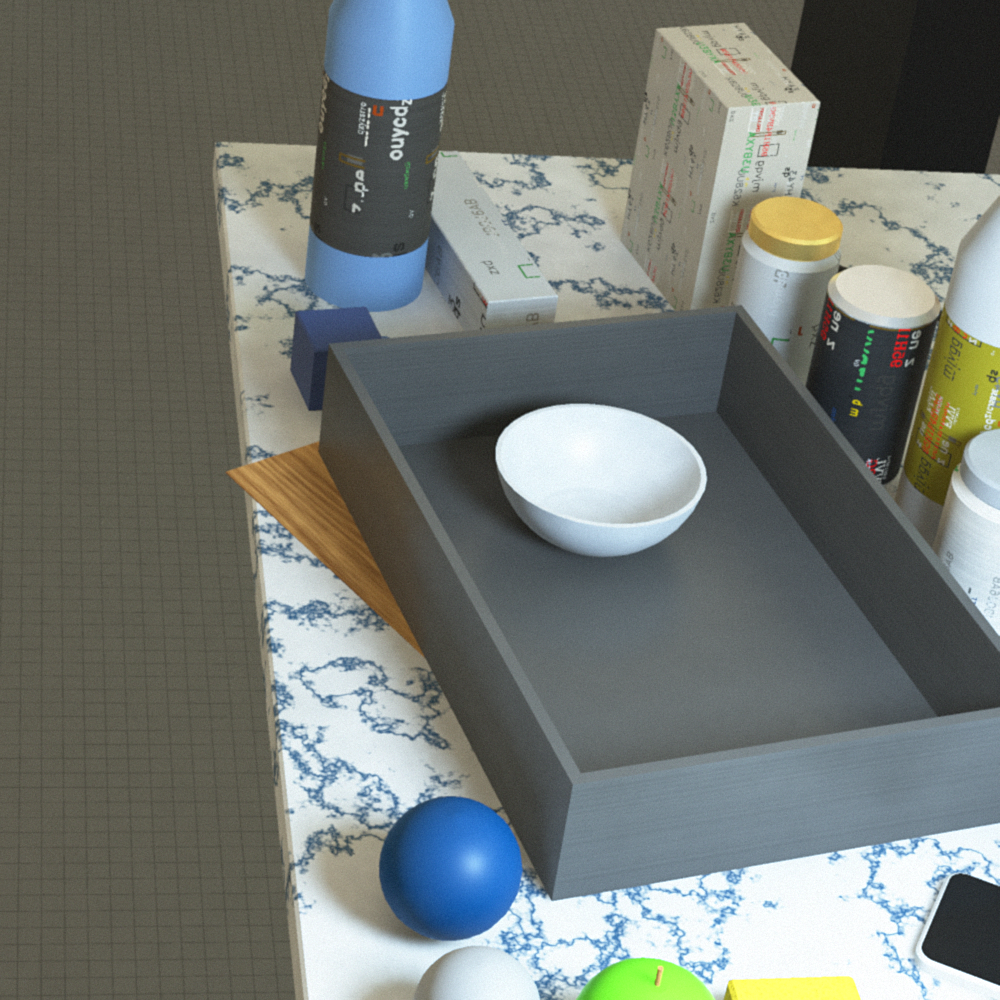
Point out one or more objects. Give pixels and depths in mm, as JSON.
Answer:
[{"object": "bowl", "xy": [598, 477], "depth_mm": 1563}, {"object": "box", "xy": [711, 156], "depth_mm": 1674}]

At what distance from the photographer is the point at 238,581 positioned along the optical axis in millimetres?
2638

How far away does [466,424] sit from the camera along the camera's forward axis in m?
1.59

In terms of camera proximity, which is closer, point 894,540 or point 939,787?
point 939,787

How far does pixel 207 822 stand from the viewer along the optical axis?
92.73 inches

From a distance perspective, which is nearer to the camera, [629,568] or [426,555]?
[426,555]

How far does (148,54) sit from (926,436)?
7.166 ft

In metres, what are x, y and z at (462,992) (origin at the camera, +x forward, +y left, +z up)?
(1.164, 0.016, -0.213)

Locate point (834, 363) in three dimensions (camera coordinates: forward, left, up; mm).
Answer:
(1561, -194, 79)

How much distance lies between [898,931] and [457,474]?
1.333ft

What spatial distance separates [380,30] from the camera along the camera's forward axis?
1594 mm

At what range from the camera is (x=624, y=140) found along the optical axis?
11.439 ft

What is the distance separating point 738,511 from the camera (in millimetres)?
1568

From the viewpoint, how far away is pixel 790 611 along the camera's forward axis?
1.50m

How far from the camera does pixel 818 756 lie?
1296mm

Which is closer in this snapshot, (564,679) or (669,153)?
(564,679)

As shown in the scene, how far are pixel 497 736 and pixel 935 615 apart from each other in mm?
255

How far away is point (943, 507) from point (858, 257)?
13.73 inches
